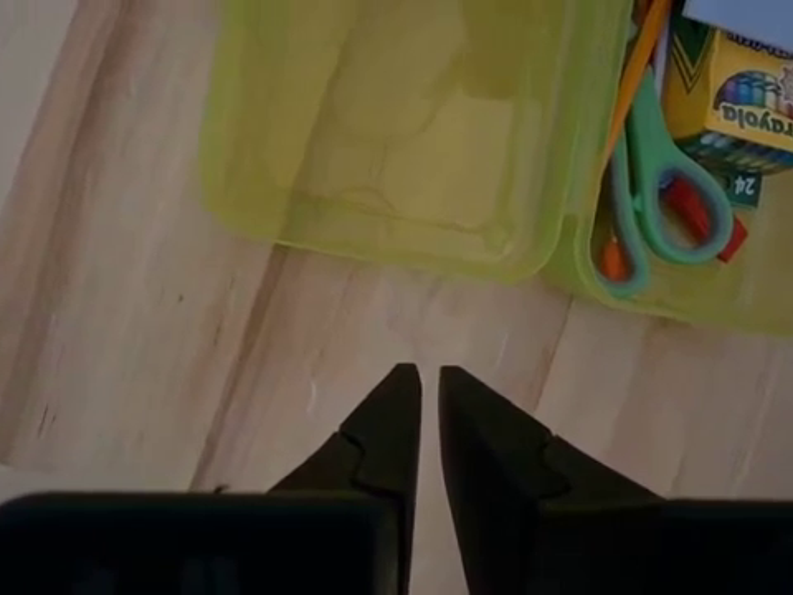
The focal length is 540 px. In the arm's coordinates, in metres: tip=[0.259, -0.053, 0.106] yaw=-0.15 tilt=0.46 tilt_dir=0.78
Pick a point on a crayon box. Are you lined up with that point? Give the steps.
Crayon box: pixel (755, 90)
Where the gripper would land: (335, 354)
Gap right in the image ≈ 0.180 m
Gap up in the image ≈ 0.113 m
Image right, in the arm's axes = (cos(yaw), sin(yaw)) = (cos(-0.15), sin(-0.15)) = (0.989, -0.149)
Image up, in the arm's axes = (-sin(yaw), cos(yaw)) = (0.149, 0.989)
Move = gap right · image right + gap up · image up = 0.180 · (0.989, -0.149) + 0.113 · (0.149, 0.989) = (0.195, 0.085) m
Target = tip + move = (0.259, -0.053) + (0.195, 0.085) = (0.454, 0.032) m
Length of the move = √(0.195² + 0.085²) = 0.213 m
Lined up (within 0.02 m)? 0.213 ≥ 0.02, so no
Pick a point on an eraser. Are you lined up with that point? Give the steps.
Eraser: pixel (698, 212)
Where the gripper would land: (335, 354)
Gap right in the image ≈ 0.167 m
Gap up in the image ≈ 0.063 m
Image right, in the arm's axes = (cos(yaw), sin(yaw)) = (cos(-0.15), sin(-0.15)) = (0.989, -0.149)
Image up, in the arm's axes = (-sin(yaw), cos(yaw)) = (0.149, 0.989)
Move = gap right · image right + gap up · image up = 0.167 · (0.989, -0.149) + 0.063 · (0.149, 0.989) = (0.175, 0.037) m
Target = tip + move = (0.259, -0.053) + (0.175, 0.037) = (0.434, -0.016) m
Length of the move = √(0.175² + 0.037²) = 0.179 m
Lined up (within 0.02 m)? 0.179 ≥ 0.02, so no
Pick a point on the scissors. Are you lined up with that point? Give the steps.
Scissors: pixel (664, 199)
Where the gripper would land: (335, 354)
Gap right in the image ≈ 0.156 m
Gap up in the image ≈ 0.069 m
Image right, in the arm's axes = (cos(yaw), sin(yaw)) = (cos(-0.15), sin(-0.15)) = (0.989, -0.149)
Image up, in the arm's axes = (-sin(yaw), cos(yaw)) = (0.149, 0.989)
Move = gap right · image right + gap up · image up = 0.156 · (0.989, -0.149) + 0.069 · (0.149, 0.989) = (0.165, 0.045) m
Target = tip + move = (0.259, -0.053) + (0.165, 0.045) = (0.424, -0.008) m
Length of the move = √(0.165² + 0.045²) = 0.171 m
Lined up (within 0.02 m)? 0.171 ≥ 0.02, so no
